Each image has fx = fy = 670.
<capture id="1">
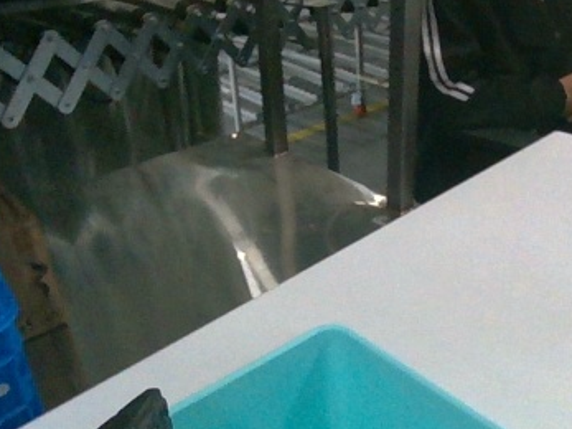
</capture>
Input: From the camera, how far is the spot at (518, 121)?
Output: The range from the camera to the spot at (518, 121) is 126.0 cm.
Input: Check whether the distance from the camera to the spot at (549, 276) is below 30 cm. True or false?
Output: False.
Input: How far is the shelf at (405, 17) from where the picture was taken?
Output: The shelf at (405, 17) appears at a camera distance of 107.9 cm.
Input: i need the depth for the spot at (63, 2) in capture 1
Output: The camera depth at the spot at (63, 2) in capture 1 is 149.8 cm.
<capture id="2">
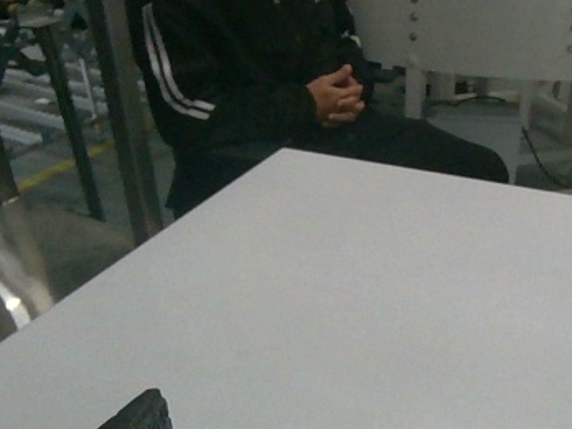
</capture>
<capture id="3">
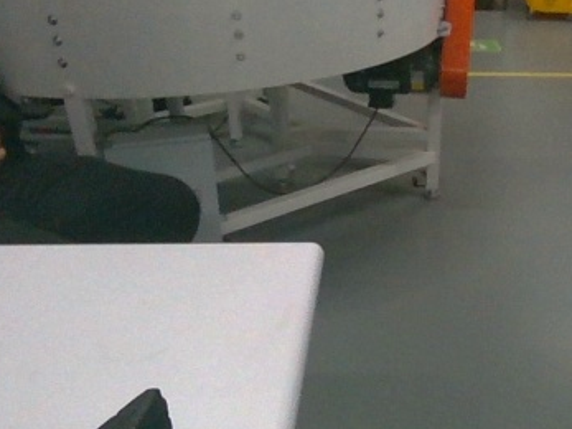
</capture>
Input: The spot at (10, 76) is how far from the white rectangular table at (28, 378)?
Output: A string stretched from the white rectangular table at (28, 378) to the spot at (10, 76) would measure 117.9 cm.
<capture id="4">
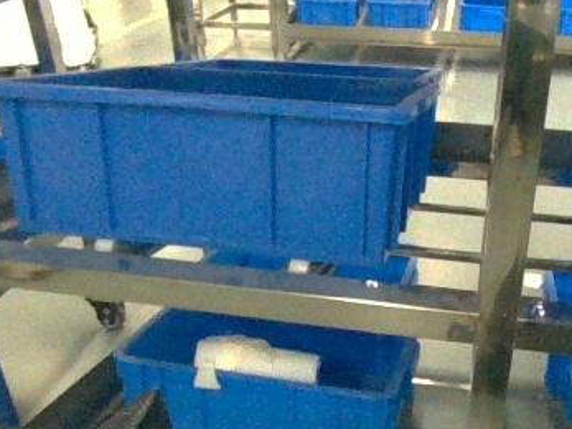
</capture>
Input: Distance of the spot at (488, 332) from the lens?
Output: The distance from the camera to the spot at (488, 332) comes out to 62.6 cm.
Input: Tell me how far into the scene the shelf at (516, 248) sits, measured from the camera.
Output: The shelf at (516, 248) appears at a camera distance of 57.6 cm.
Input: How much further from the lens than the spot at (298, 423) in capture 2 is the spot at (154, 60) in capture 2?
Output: The camera's distance to the spot at (154, 60) in capture 2 is greater than its distance to the spot at (298, 423) in capture 2 by 80.2 cm.
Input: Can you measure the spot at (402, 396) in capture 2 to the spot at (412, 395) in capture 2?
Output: Measured point to point, the spot at (402, 396) in capture 2 and the spot at (412, 395) in capture 2 are 0.7 cm apart.
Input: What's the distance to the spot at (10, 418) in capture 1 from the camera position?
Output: The camera sees the spot at (10, 418) in capture 1 at a depth of 52.3 cm.
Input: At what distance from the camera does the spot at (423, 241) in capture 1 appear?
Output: The spot at (423, 241) in capture 1 is at a depth of 65.1 cm.
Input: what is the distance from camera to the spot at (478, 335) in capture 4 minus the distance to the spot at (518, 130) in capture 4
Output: The distance from the camera to the spot at (478, 335) in capture 4 exceeds that to the spot at (518, 130) in capture 4 by 10.5 cm.
